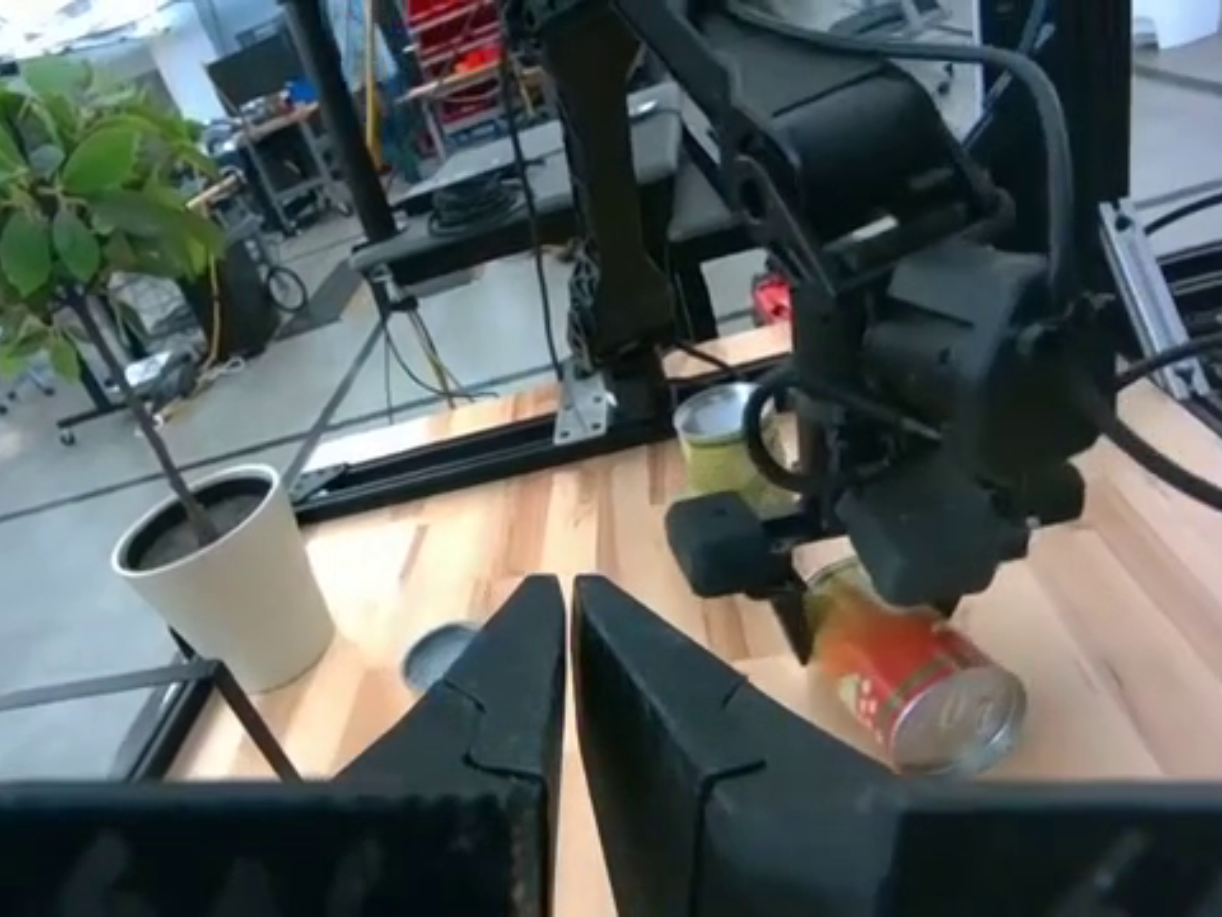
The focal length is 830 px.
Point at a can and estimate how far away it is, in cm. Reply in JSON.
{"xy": [938, 701], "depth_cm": 37.8}
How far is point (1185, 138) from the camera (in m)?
3.098
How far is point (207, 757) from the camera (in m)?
0.599
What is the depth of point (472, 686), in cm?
7.3
